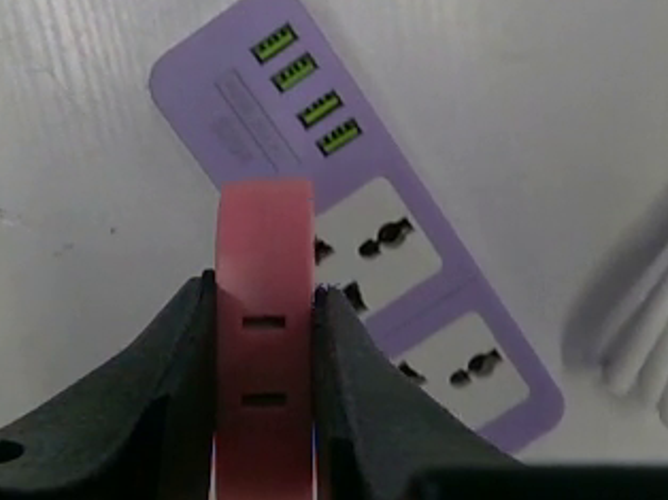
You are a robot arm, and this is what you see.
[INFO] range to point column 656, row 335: 24.6 centimetres
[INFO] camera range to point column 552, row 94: 26.2 centimetres
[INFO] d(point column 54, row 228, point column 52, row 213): 0.5 centimetres
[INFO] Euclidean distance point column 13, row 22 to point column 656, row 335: 21.2 centimetres
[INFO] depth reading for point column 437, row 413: 9.0 centimetres
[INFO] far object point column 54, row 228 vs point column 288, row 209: Point column 54, row 228
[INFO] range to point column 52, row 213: 26.3 centimetres
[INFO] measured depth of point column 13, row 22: 24.6 centimetres
